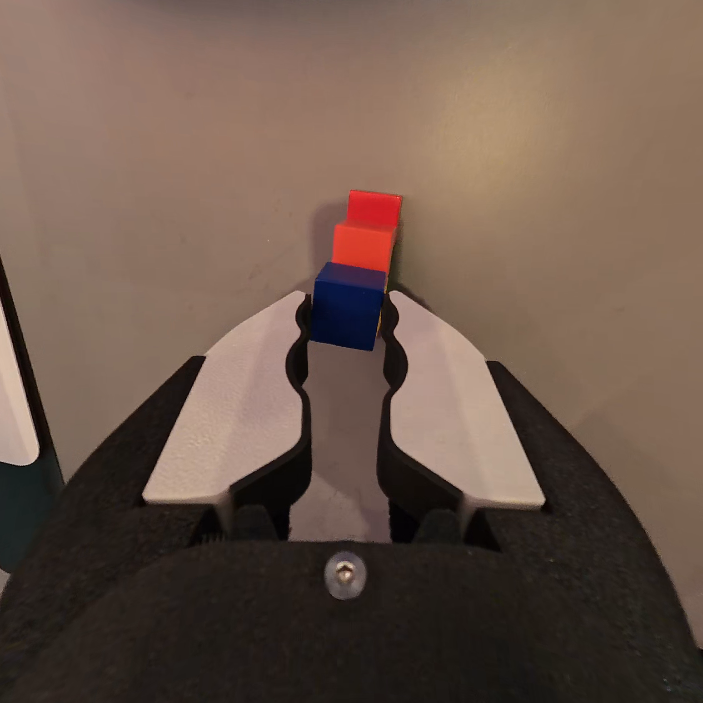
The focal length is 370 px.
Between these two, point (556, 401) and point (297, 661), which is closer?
point (297, 661)

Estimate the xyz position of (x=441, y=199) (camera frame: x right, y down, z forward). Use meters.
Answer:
(0.048, -0.082, 0.188)

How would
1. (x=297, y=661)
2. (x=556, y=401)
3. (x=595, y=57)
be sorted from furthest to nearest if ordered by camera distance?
(x=556, y=401) → (x=595, y=57) → (x=297, y=661)

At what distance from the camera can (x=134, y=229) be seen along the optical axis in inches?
8.87

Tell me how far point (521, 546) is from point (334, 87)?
0.668ft

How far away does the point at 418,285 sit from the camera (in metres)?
0.210

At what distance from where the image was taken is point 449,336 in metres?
0.104

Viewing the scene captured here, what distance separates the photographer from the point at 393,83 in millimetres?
169

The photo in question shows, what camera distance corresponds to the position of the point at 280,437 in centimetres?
7.5

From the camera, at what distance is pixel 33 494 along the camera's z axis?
1.158 ft

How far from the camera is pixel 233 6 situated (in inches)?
6.55

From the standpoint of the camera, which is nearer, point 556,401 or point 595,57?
point 595,57

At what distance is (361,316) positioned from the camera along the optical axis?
0.132m

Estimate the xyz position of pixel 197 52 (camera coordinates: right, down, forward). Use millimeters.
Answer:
(-81, -157, 178)

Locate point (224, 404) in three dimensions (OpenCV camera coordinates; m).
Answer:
(-0.028, 0.011, 0.081)

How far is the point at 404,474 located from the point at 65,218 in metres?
0.275

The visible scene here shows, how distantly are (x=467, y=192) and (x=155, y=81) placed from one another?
180 millimetres

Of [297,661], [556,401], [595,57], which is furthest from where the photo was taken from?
[556,401]

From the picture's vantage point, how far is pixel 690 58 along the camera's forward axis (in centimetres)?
14.7

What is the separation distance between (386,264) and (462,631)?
13.1cm

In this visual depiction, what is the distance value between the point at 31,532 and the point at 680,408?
549mm

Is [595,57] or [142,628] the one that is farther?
[595,57]

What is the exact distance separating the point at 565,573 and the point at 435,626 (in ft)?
0.074
